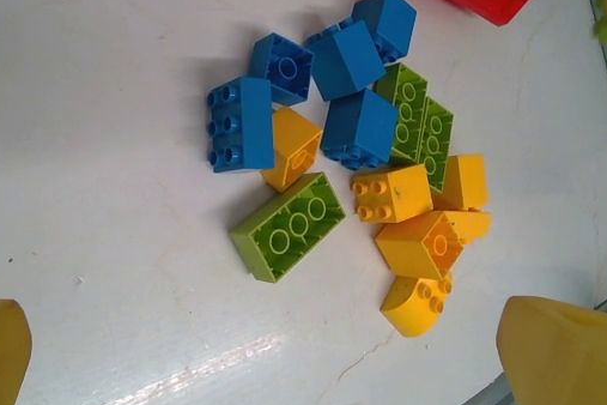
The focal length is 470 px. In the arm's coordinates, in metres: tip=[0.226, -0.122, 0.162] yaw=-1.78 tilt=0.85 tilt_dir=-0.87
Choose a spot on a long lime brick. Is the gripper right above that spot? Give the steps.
Long lime brick: at (289, 227)
Where the gripper would land: (78, 275)
Gap right in the picture ≈ 0.105 m
Gap up in the picture ≈ 0.022 m
Picture right, in the arm's axes = (cos(yaw), sin(yaw)) = (cos(-1.78), sin(-1.78)) = (-0.208, -0.978)
Picture up, in the arm's axes = (-sin(yaw), cos(yaw)) = (0.978, -0.208)
Move = gap right × picture right + gap up × picture up = 0.105 × (-0.208, -0.978) + 0.022 × (0.978, -0.208) = (0.000, -0.107) m
Target = tip + move = (0.226, -0.122) + (0.000, -0.107) = (0.226, -0.229) m
Distance to move = √(0.000² + (-0.107)²) = 0.107 m
Lined up (within 0.02 m)? 0.107 ≥ 0.02, so no
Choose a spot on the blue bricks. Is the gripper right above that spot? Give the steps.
Blue bricks: at (350, 59)
Where the gripper would land: (78, 275)
Gap right in the picture ≈ 0.146 m
Gap up in the picture ≈ 0.123 m
Picture right, in the arm's axes = (cos(yaw), sin(yaw)) = (cos(-1.78), sin(-1.78)) = (-0.208, -0.978)
Picture up, in the arm's axes = (-sin(yaw), cos(yaw)) = (0.978, -0.208)
Move = gap right × picture right + gap up × picture up = 0.146 × (-0.208, -0.978) + 0.123 × (0.978, -0.208) = (0.090, -0.168) m
Target = tip + move = (0.226, -0.122) + (0.090, -0.168) = (0.316, -0.290) m
Distance to move = √(0.090² + (-0.168)²) = 0.191 m
Lined up (within 0.02 m)? 0.191 ≥ 0.02, so no
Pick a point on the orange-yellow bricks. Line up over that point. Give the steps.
Orange-yellow bricks: at (416, 239)
Where the gripper would land: (78, 275)
Gap right in the picture ≈ 0.194 m
Gap up in the picture ≈ 0.014 m
Picture right, in the arm's axes = (cos(yaw), sin(yaw)) = (cos(-1.78), sin(-1.78)) = (-0.208, -0.978)
Picture up, in the arm's axes = (-sin(yaw), cos(yaw)) = (0.978, -0.208)
Move = gap right × picture right + gap up × picture up = 0.194 × (-0.208, -0.978) + 0.014 × (0.978, -0.208) = (-0.027, -0.193) m
Target = tip + move = (0.226, -0.122) + (-0.027, -0.193) = (0.199, -0.315) m
Distance to move = √((-0.027)² + (-0.193)²) = 0.195 m
Already lined up (within 0.02 m)? 0.195 ≥ 0.02, so no
